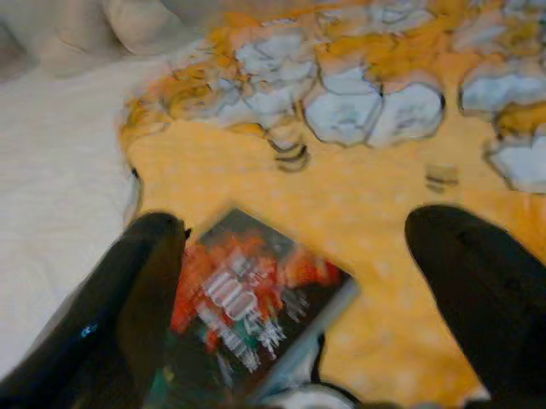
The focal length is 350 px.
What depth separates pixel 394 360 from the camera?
201 mm

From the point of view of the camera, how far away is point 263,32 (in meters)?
0.888

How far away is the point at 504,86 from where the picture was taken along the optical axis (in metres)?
0.420

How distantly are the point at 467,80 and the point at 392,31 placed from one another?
1.015ft

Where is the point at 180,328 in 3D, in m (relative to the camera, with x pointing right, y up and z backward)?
(-0.066, -0.091, -0.244)

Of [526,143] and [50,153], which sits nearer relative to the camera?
[526,143]

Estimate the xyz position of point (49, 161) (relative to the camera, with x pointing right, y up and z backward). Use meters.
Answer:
(-0.377, 0.066, -0.577)

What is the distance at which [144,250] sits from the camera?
0.242 feet

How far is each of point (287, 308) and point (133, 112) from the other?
453 mm

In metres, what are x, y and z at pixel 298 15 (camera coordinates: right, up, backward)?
(0.067, 0.513, -0.952)

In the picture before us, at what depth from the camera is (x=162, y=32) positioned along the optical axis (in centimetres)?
97.9

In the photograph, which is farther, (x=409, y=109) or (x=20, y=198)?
(x=20, y=198)

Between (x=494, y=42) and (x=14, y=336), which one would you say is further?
(x=494, y=42)

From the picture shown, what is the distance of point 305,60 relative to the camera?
0.668 m

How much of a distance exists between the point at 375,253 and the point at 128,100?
66.7cm

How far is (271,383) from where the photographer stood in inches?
8.08

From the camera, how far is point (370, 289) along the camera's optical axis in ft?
0.785

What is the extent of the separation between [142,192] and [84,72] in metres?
0.848

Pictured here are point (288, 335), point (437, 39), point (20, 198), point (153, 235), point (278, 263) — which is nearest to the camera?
point (153, 235)

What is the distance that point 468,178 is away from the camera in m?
0.310

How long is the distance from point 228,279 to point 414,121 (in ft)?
0.970

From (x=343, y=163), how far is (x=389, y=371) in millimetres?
211

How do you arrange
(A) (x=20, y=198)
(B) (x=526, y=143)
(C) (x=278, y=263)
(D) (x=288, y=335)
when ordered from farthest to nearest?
(A) (x=20, y=198) → (B) (x=526, y=143) → (C) (x=278, y=263) → (D) (x=288, y=335)
